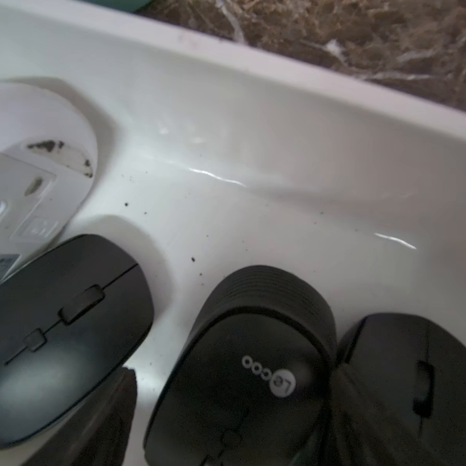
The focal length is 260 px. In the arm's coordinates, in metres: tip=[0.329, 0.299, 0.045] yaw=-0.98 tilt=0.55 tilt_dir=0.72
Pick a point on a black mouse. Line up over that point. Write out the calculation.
Black mouse: at (59, 324)
Spot straight below the gripper: (230, 382)
Offset right in the image ≈ -0.066 m
Offset up in the image ≈ 0.018 m
Image right, in the arm's axes = (cos(yaw), sin(yaw)) = (cos(-0.98), sin(-0.98)) = (0.557, -0.830)
Image up, in the arm's axes = (-sin(yaw), cos(yaw)) = (0.830, 0.557)
Move = offset right · image right + offset up · image up = -0.066 · (0.557, -0.830) + 0.018 · (0.830, 0.557) = (-0.022, 0.065) m
New position = tip + move = (0.329, 0.299) + (-0.022, 0.065) = (0.307, 0.364) m
Length of the move = √((-0.022)² + 0.065²) = 0.069 m
Lined up before moving (within 0.02 m)? 0.069 ≥ 0.02, so no
